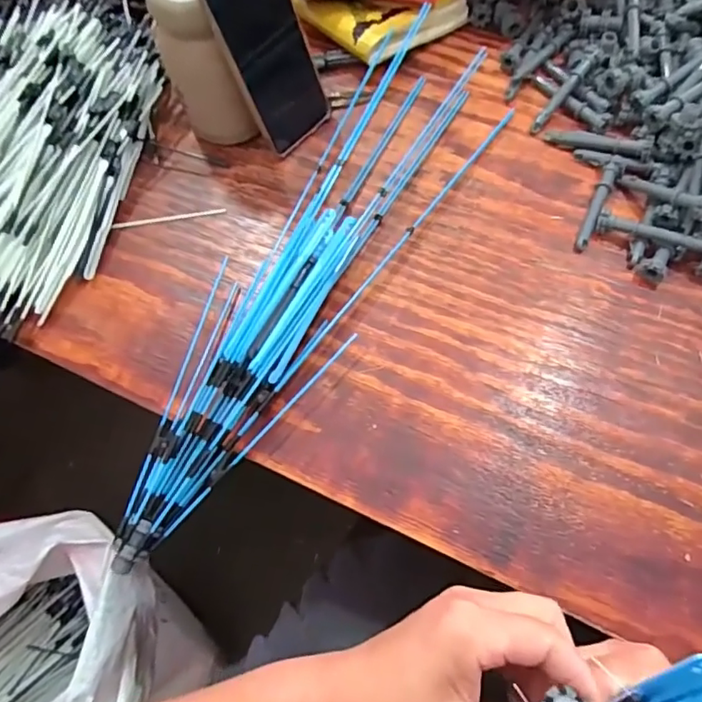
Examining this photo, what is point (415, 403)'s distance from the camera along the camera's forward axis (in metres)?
0.431

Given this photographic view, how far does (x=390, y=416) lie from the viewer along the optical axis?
429mm

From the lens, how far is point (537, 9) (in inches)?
22.45

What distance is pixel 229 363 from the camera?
1.360 ft

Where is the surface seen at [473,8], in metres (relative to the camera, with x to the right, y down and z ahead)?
(0.129, -0.362, 0.577)

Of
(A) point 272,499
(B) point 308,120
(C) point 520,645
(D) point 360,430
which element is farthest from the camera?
(A) point 272,499

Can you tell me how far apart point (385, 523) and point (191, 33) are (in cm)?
40.2

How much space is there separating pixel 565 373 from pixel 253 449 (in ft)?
0.825

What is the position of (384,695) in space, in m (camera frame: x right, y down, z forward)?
(0.014, 0.143, 0.233)

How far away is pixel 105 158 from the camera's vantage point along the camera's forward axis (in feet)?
1.652

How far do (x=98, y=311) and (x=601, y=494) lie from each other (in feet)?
1.386

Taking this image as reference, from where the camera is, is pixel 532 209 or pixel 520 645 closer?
pixel 520 645

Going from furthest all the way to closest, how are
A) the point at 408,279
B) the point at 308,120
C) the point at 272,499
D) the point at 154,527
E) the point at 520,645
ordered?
1. the point at 272,499
2. the point at 308,120
3. the point at 408,279
4. the point at 154,527
5. the point at 520,645

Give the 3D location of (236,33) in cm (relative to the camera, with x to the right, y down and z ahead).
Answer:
(-9.1, -25.4, 44.8)

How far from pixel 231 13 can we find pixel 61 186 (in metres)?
0.203

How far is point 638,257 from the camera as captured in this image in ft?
1.487

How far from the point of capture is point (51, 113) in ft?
1.603

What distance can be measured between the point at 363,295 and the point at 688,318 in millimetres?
266

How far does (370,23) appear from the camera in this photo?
1.798 ft

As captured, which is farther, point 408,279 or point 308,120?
point 308,120

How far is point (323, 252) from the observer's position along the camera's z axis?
1.464 feet

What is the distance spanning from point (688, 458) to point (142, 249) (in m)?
0.479

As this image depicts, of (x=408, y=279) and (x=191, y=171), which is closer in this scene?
(x=408, y=279)
